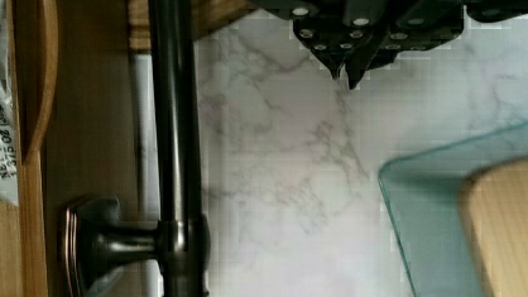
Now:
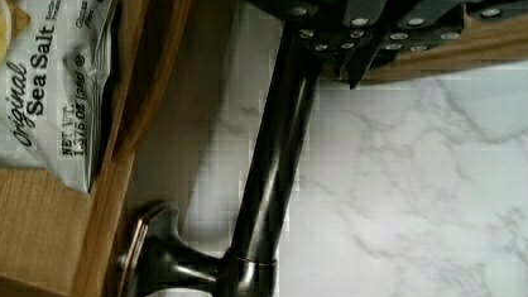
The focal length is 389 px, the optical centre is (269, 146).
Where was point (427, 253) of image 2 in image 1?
[262, 182]
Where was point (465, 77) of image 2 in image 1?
[251, 20]
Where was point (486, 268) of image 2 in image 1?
[314, 180]
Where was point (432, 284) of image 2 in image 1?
[273, 208]
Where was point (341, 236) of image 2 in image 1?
hidden
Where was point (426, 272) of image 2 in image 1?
[265, 199]
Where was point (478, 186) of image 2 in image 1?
[288, 112]
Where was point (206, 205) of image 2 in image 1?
hidden
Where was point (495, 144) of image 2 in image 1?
[292, 71]
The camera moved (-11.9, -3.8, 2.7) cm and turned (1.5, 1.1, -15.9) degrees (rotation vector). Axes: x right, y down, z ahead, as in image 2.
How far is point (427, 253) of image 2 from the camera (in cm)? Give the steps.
In image 1: (262, 182)
Lens distortion: small
Corrected for the turn = (262, 182) rotated by (-1.5, -1.1, 15.9) degrees = (244, 188)
Parallax in x = 244 − 427 = -183 px
Pixels from centre = 244 − 269 = -25 px
Depth = (focal length × move right − pixels from centre × move ahead) / parallax = (389 × (-11.9) − (-25) × 2.7) / (-183) = (-4629.1 − (-67.5)) / (-183) = -4561.6 / (-183) = 24.9 cm
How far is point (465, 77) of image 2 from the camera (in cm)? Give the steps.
In image 1: (251, 20)
Lens distortion: small
Corrected for the turn = (251, 20) rotated by (-1.5, -1.1, 15.9) degrees = (277, 30)
Parallax in x = 277 − 465 = -188 px
Pixels from centre = 277 − 269 = 8 px
Depth = (focal length × move right − pixels from centre × move ahead) / parallax = (389 × (-11.9) − 8 × 2.7) / (-188) = (-4629.1 − 21.6) / (-188) = -4650.7 / (-188) = 24.7 cm
